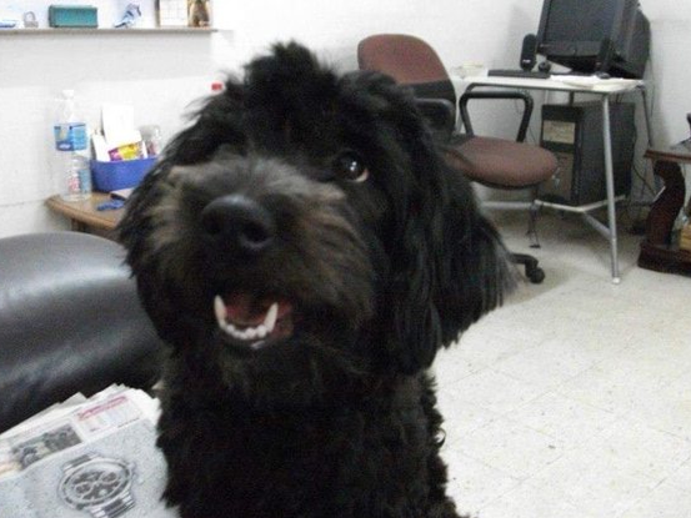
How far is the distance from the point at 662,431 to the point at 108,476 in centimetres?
153

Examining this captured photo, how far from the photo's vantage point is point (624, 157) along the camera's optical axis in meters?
4.02

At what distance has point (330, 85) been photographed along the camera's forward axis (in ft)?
2.92

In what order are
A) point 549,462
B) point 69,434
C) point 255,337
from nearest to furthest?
1. point 255,337
2. point 69,434
3. point 549,462

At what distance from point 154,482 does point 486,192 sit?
3436 millimetres

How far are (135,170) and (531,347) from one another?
156 cm

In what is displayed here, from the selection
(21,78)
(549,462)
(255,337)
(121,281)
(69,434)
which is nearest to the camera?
(255,337)

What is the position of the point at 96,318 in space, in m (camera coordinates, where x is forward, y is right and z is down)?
(1.43, -0.50, 0.12)

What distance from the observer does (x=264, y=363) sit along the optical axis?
32.2 inches

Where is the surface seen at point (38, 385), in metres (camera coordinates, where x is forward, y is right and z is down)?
(1.34, -0.57, 0.24)

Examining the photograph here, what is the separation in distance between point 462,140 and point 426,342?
246cm

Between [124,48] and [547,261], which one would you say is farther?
[547,261]

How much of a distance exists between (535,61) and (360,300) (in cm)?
341

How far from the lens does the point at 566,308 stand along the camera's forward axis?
9.60 ft

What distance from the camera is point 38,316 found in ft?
4.51

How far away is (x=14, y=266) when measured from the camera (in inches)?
57.4

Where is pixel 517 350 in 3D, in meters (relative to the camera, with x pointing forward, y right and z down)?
(2.55, 0.62, 0.33)

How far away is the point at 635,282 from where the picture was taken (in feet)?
10.7

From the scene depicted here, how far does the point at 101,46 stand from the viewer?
2.54 m

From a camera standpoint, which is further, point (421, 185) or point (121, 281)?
point (121, 281)

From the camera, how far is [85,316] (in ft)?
4.66

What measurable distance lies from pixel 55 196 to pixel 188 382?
184cm

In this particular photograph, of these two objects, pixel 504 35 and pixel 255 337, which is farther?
pixel 504 35
